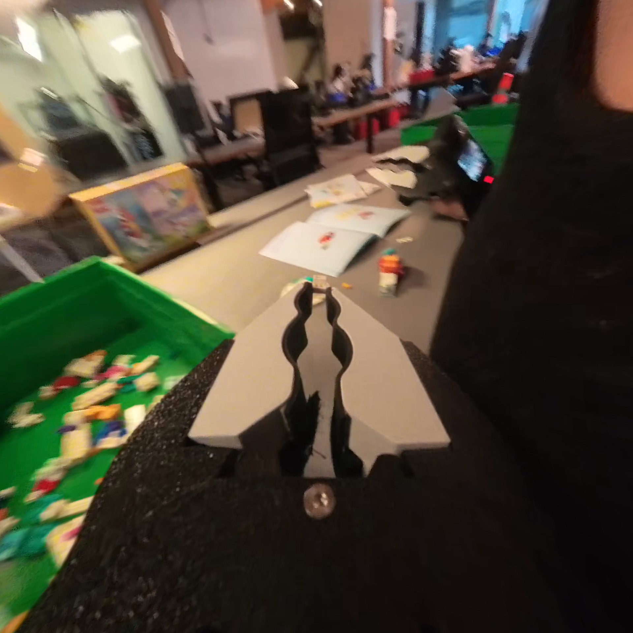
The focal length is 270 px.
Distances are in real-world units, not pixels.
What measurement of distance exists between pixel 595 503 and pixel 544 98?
0.498 feet

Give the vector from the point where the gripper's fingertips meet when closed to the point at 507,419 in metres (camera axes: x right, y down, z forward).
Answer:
(0.082, 0.059, -0.038)

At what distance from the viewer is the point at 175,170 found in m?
0.512

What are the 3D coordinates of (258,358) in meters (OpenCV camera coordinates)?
(-0.019, 0.014, 0.088)

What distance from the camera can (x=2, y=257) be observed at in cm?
165.3

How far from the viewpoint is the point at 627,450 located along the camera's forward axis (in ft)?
0.269

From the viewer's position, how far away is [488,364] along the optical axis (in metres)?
0.125

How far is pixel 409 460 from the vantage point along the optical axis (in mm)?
60

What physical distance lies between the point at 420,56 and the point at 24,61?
6.459 metres

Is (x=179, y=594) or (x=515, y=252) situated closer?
(x=179, y=594)

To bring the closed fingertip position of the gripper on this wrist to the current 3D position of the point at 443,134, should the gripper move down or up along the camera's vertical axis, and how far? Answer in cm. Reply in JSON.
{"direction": "up", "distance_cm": 20.3}

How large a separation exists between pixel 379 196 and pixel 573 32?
1.764 feet

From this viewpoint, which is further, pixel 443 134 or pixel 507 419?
pixel 443 134

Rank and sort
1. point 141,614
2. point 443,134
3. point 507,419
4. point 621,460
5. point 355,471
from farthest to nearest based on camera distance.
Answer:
point 443,134 > point 355,471 > point 507,419 > point 621,460 > point 141,614

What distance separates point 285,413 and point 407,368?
1.61 inches

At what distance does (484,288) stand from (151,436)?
0.146 metres

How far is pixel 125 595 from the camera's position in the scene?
0.039 metres

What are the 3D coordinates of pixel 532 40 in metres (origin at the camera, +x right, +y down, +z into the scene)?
(2.268, -2.898, 2.791)

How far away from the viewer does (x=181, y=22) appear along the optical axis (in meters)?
4.827

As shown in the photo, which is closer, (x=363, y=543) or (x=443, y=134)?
(x=363, y=543)

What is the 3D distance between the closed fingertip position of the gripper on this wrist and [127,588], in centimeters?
12.9

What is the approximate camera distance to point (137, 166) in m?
2.277

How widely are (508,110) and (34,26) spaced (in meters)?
6.661

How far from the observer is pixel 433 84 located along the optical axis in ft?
12.276

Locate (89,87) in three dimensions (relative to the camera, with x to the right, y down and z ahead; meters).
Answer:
(-3.747, -3.785, 4.383)

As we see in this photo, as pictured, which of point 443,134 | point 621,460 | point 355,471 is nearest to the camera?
point 621,460

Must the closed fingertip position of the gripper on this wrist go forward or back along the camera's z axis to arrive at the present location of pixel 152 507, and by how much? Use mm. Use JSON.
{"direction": "back", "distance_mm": 100}
